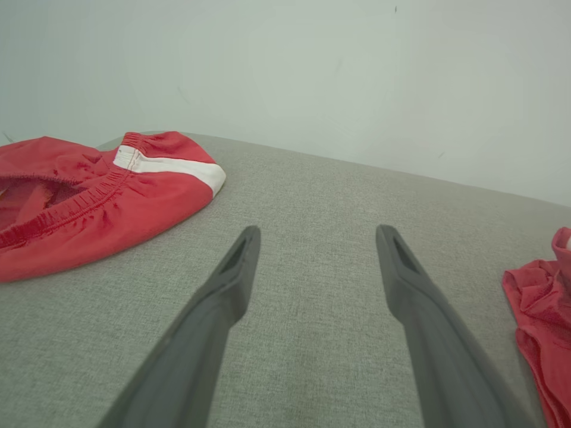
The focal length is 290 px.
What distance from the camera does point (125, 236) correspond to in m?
0.24

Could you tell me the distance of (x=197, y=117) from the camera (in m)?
0.67

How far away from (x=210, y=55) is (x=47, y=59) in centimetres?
37.1

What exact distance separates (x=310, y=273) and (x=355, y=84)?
47.4cm

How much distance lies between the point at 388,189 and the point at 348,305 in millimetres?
214

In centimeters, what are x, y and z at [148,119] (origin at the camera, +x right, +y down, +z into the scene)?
(-30.8, -21.4, 68.7)

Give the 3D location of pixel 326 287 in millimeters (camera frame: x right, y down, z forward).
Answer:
(34, 59, 227)

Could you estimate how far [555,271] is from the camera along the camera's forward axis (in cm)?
21.7

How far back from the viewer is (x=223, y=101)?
2.094 ft

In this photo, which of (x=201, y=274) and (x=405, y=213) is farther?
(x=405, y=213)

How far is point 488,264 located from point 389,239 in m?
0.24

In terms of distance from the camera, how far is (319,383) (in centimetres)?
17.3

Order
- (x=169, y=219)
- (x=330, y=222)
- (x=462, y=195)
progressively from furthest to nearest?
(x=462, y=195) → (x=330, y=222) → (x=169, y=219)

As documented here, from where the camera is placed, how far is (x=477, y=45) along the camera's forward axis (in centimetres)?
50.3

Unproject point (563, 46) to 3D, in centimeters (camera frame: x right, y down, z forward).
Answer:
(51.9, -31.8, 47.4)

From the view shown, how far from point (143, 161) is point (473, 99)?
23.75 inches

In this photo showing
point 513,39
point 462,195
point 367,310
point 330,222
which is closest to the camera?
point 367,310

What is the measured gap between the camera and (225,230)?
0.27 m

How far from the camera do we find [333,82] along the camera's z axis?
0.58m

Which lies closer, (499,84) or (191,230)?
(191,230)

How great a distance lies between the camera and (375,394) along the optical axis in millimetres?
169

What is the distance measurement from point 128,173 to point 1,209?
0.11 meters

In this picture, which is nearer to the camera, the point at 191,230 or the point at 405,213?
the point at 191,230
